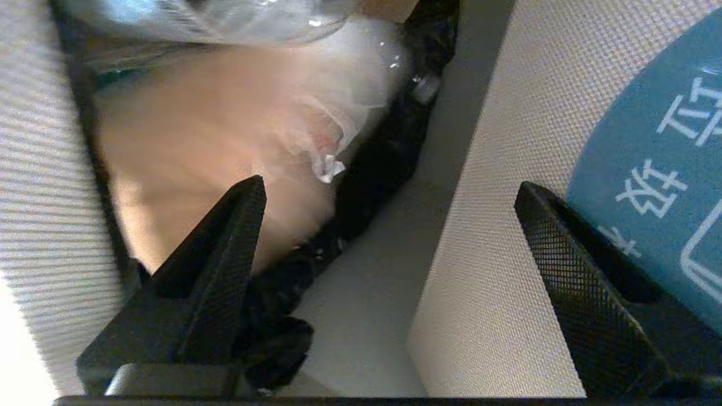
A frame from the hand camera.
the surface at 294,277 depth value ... 26.9 cm
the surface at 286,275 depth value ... 26.3 cm
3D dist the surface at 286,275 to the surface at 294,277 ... 0.8 cm
